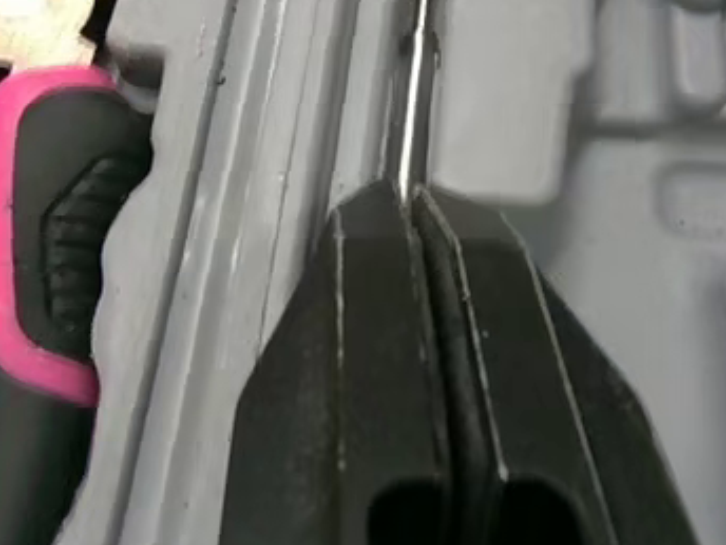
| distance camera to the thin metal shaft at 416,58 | 11.7 cm |
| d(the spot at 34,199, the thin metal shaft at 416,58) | 5.5 cm |
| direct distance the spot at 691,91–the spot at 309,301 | 6.8 cm |
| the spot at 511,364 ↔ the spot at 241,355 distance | 4.0 cm |
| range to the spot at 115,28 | 11.7 cm |
